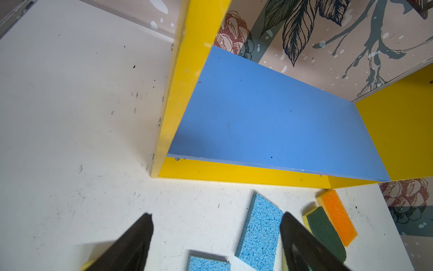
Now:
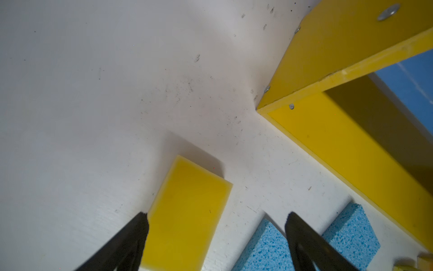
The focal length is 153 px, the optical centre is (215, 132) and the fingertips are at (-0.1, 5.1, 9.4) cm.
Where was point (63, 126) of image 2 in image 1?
out of view
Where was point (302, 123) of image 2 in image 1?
[191, 165]
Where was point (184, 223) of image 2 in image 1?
out of view
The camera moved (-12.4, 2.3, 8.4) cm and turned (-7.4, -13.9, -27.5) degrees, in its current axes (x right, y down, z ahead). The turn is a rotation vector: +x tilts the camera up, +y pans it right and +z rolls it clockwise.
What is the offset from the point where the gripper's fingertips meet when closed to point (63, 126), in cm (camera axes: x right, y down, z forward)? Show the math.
Match in image 1: out of view, so can't triangulate
Depth ≈ 15.5 cm
Right of the camera = (x - centre x) × depth / focal length = (63 - 215) × 15.5 / 153 = -15.4 cm
Down from the camera = (y - centre y) × depth / focal length = (126 - 132) × 15.5 / 153 = -0.6 cm
Offset = (right, down, depth) - fingertips = (-15.4, -0.6, 15.5) - (-0.1, 5.1, 9.4) = (-15.3, -5.7, 6.1) cm
Would the fingertips close on that exact spot? no
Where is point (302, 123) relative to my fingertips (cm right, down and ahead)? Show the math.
Match in image 1: (191, 165)
Lens distortion: small
Corrected for the turn = (191, 165) rotated by (7.4, 13.9, 27.5) degrees = (220, 139)
Parallax in x = 220 - 302 = -82 px
Pixels from centre = 220 - 215 = 5 px
Depth = (focal length × move right - pixels from centre × move ahead) / parallax = (153 × (-12.4) - 5 × 8.4) / (-82) = (-1897.2 - 42) / (-82) = -1939.2 / (-82) = 23.6 cm
Right of the camera ≈ 13.5 cm
Down from the camera ≈ -1.2 cm
Offset = (right, down, depth) - fingertips = (13.5, -1.2, 23.6) - (-0.1, 5.1, 9.4) = (13.6, -6.3, 14.2) cm
Would the fingertips close on that exact spot? no
